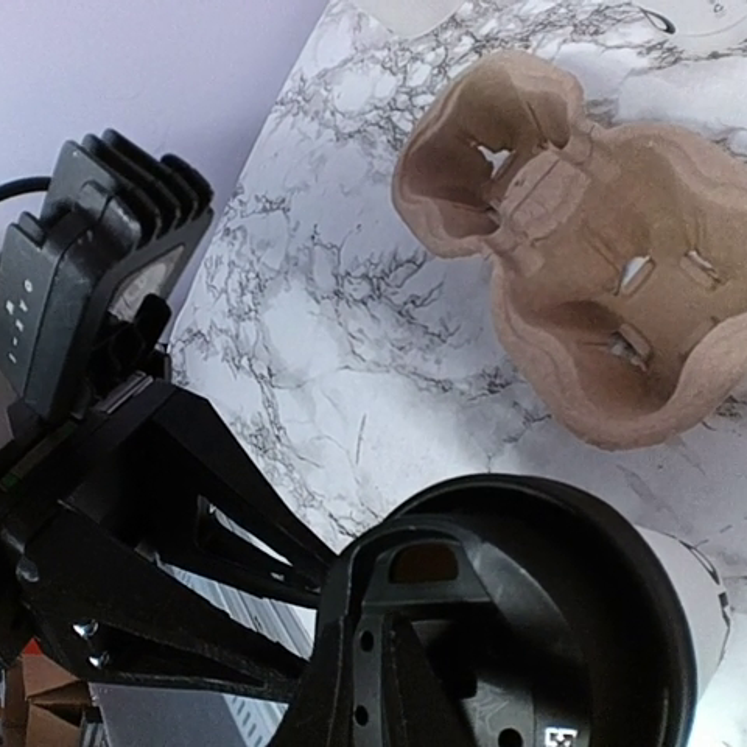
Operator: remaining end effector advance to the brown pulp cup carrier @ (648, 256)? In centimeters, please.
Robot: 13.2 centimeters more.
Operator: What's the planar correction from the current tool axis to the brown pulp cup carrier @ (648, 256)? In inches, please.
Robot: It's 4.6 inches right and 1.7 inches up in the gripper's frame.
